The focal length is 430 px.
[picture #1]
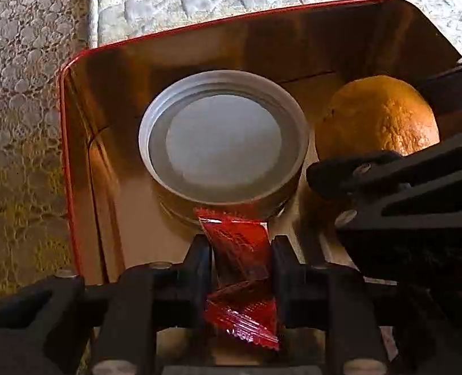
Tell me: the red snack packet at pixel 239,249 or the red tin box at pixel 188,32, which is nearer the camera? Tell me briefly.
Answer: Closer: the red snack packet
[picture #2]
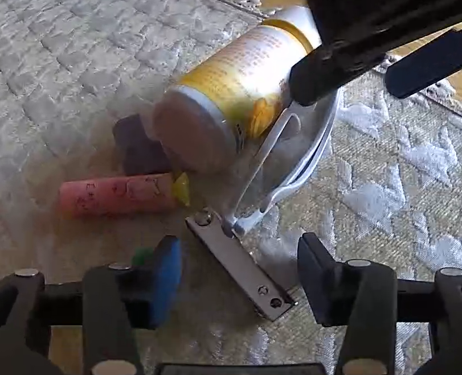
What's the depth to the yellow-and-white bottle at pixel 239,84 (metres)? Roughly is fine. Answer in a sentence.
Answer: The camera is 0.18 metres from the yellow-and-white bottle at pixel 239,84.
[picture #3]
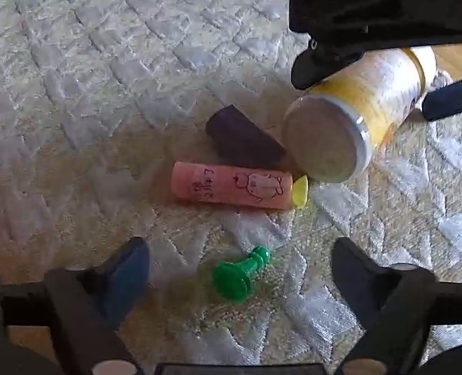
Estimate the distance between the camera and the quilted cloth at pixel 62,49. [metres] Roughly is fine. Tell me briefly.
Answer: Maybe 0.27 metres.
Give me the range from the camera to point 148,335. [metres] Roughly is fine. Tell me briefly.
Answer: 0.15 metres or so.
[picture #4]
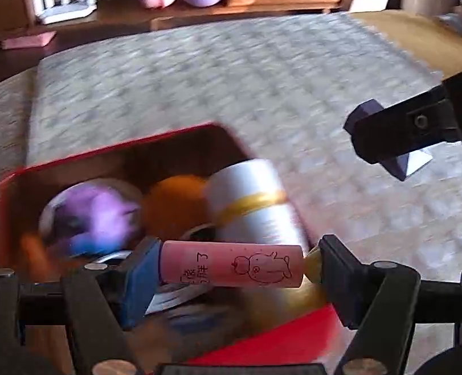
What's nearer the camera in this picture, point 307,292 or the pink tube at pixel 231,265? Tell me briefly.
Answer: Looks like the pink tube at pixel 231,265.
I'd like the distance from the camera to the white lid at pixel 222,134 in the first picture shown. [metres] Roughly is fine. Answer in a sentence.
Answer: It's roughly 0.19 metres from the lens.
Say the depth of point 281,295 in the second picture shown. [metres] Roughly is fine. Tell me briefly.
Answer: Around 0.16 metres.
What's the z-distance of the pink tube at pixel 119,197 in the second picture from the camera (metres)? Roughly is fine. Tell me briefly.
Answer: Around 0.19 metres.
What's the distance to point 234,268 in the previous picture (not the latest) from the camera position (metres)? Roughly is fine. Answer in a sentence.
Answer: I'd estimate 0.16 metres.
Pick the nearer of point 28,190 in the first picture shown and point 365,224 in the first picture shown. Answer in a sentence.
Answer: Point 365,224 in the first picture shown sits closer.
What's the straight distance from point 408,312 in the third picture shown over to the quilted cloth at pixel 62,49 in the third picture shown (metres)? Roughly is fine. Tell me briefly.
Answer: Around 0.27 metres.
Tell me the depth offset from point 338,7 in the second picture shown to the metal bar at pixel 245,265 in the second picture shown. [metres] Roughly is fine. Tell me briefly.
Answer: 0.07 metres behind.
